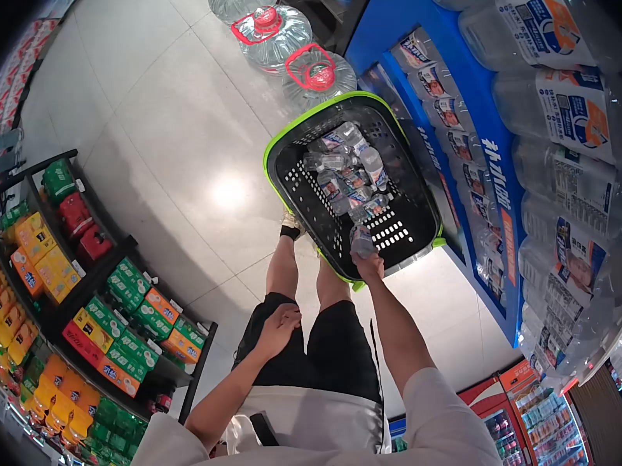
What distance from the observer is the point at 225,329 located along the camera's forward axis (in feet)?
4.808

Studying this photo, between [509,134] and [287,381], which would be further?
[287,381]

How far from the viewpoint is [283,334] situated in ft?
1.416

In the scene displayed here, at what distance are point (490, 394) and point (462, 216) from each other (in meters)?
2.433

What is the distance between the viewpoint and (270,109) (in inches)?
35.06

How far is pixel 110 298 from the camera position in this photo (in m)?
0.942

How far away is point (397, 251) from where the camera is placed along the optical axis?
0.754 meters

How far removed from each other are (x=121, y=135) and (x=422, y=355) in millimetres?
1534

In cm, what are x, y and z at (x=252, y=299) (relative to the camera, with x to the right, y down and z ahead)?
(-34.6, 38.1, 133.7)

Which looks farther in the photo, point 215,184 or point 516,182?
point 215,184

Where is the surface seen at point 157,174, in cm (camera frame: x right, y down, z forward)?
(-76.5, -30.1, 99.4)

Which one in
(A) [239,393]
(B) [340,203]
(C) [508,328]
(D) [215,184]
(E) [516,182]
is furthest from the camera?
(D) [215,184]

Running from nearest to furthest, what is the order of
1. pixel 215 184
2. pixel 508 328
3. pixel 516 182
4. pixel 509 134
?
pixel 509 134, pixel 516 182, pixel 508 328, pixel 215 184

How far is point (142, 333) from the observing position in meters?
1.009

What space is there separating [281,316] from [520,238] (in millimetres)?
466

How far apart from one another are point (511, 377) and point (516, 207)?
269.4 cm

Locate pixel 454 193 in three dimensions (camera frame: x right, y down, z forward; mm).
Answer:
(341, -100, 500)

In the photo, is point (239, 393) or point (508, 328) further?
point (508, 328)

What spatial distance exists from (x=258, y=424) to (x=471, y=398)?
8.817ft

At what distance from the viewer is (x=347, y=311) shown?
0.652 m

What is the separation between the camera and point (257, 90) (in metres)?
0.855

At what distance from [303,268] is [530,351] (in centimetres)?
94.0

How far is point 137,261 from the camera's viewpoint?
1.176 metres
